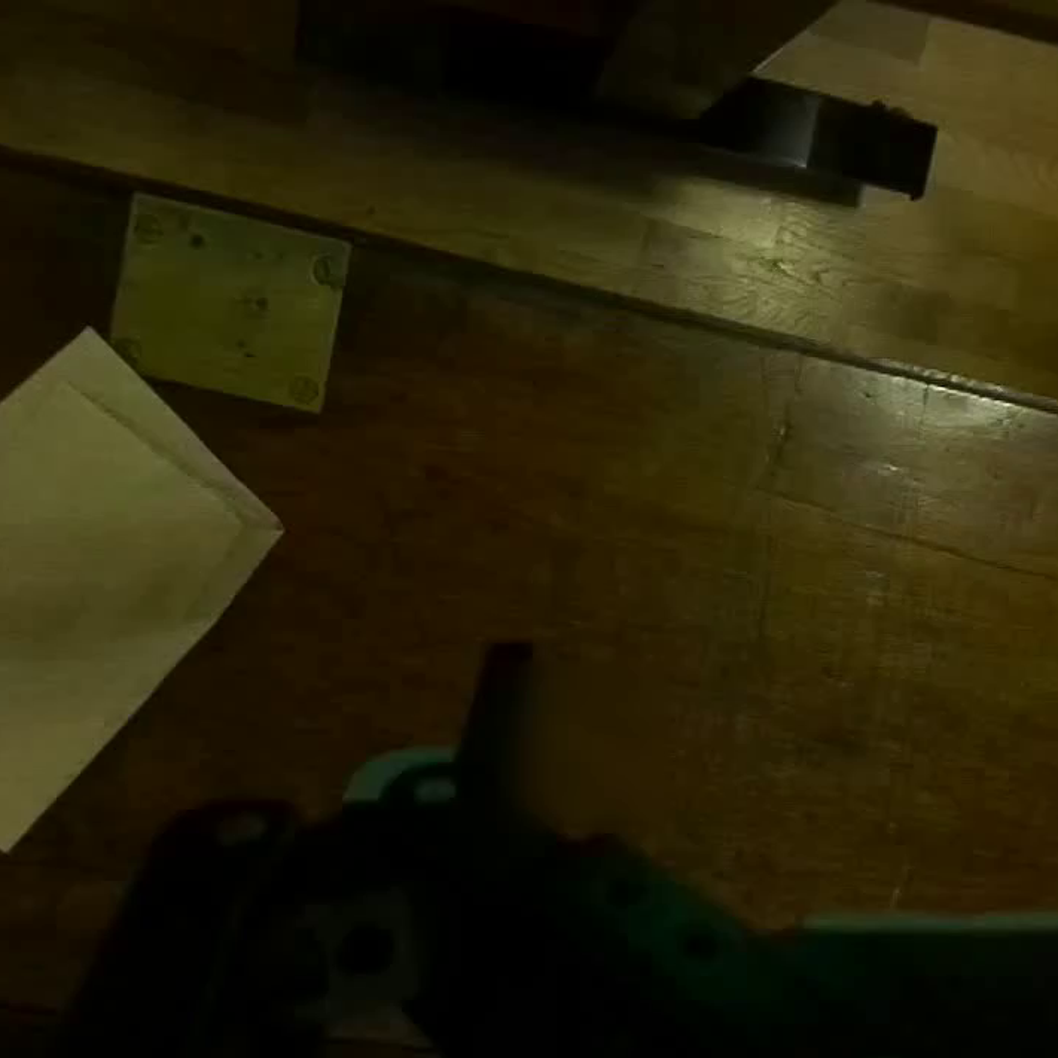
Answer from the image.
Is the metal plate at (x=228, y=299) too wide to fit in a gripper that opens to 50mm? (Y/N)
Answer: Y
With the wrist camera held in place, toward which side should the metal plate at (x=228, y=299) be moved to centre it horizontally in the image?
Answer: right
